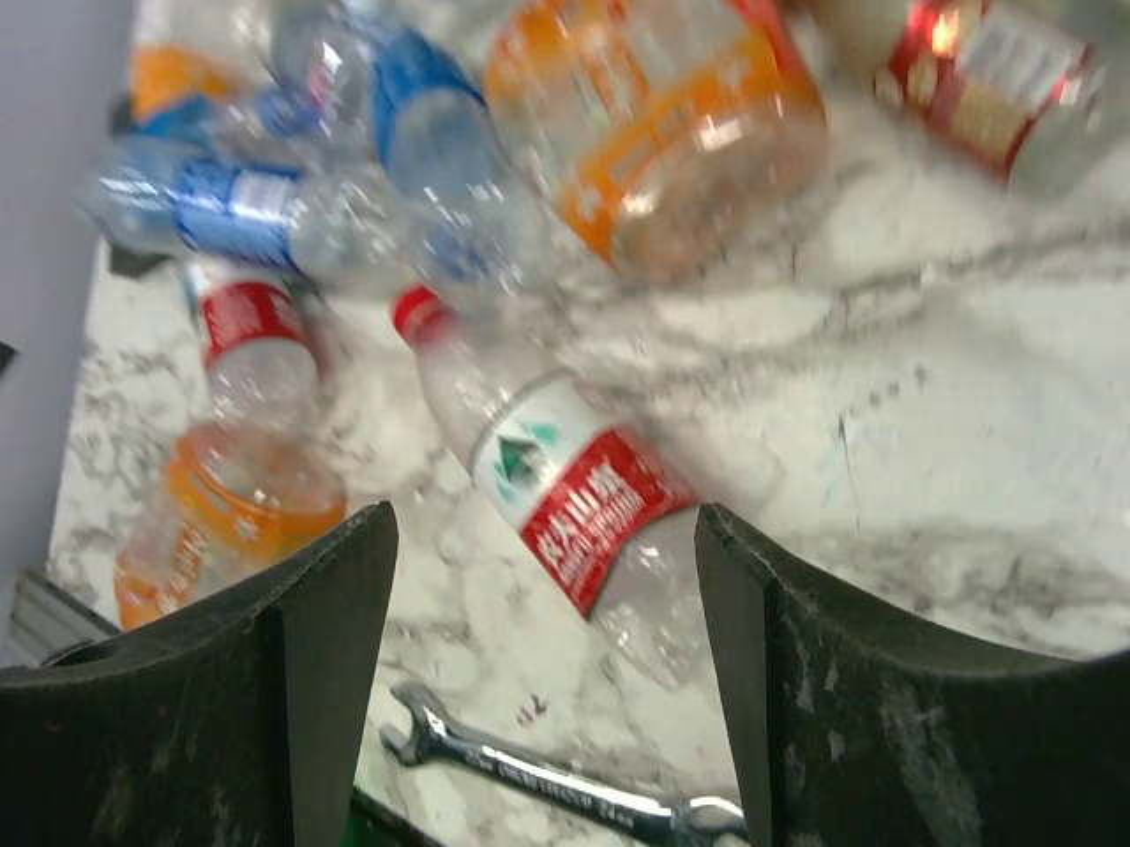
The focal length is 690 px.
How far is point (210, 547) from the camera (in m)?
0.39
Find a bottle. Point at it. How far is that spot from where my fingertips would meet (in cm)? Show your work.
Where the fingertips would meet: at (543, 519), depth ≈ 14.9 cm
Bottle: at (590, 494), depth ≈ 26.9 cm
Forward = object depth - fingertip depth = 26.9 - 14.9 = 12.0 cm
Right of the fingertips ≈ 1.4 cm
Down from the fingertips ≈ 0.6 cm
Total distance = √(forward² + right² + down²) = √(12.0² + 1.4² + 0.6²) = 12.1 cm
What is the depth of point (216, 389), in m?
0.40
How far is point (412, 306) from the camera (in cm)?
34.8
